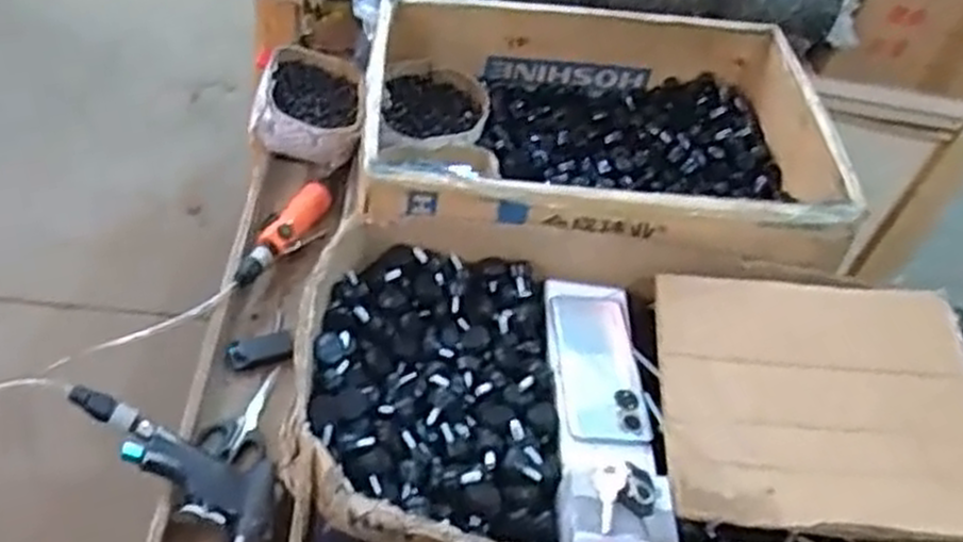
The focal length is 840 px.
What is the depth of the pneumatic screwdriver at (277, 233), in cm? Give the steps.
Edges: (330, 188), (236, 286)
Physical size parallel to the image plane ~ 16.7 cm
Size in pixels = sqrt((330 - 236)**2 + (286 - 188)**2) = 136 px
Distance from the camera = focal length * physical size / size in pixels = 840 * 16.7 / 136 = 103.1 cm
